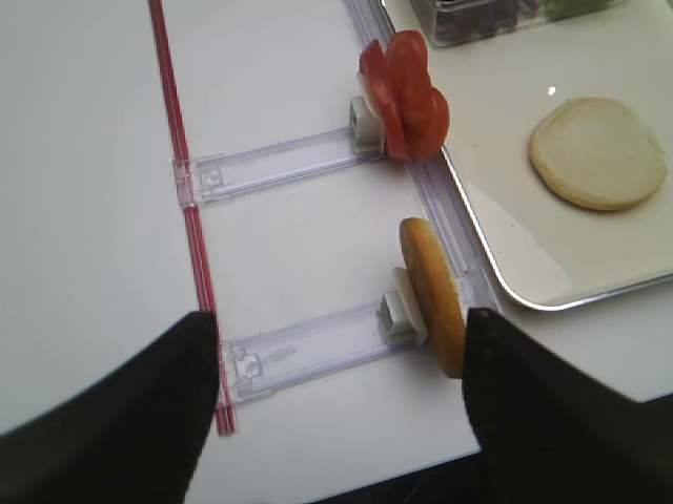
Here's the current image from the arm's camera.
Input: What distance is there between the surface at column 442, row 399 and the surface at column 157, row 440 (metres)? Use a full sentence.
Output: From the surface at column 442, row 399 to the surface at column 157, row 440 it is 0.259 metres.
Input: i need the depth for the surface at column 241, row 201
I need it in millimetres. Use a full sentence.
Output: The estimated depth of the surface at column 241, row 201 from the camera is 376 millimetres.
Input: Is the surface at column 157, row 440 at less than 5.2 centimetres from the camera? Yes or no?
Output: No
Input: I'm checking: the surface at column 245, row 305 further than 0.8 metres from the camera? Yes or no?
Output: No
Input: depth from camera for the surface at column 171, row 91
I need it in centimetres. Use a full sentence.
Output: The distance from the camera to the surface at column 171, row 91 is 41.8 centimetres.
